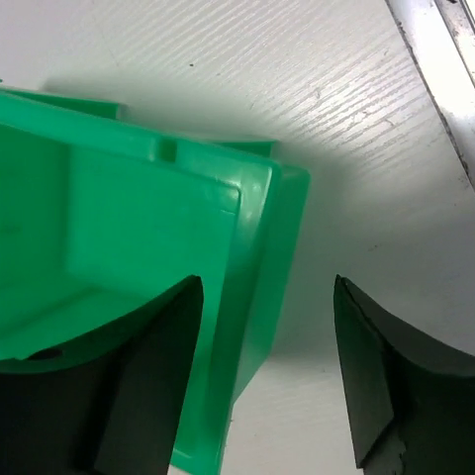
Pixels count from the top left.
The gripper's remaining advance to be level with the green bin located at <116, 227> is 0.066 metres.
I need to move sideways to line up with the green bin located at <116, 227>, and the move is 0.091 metres left.
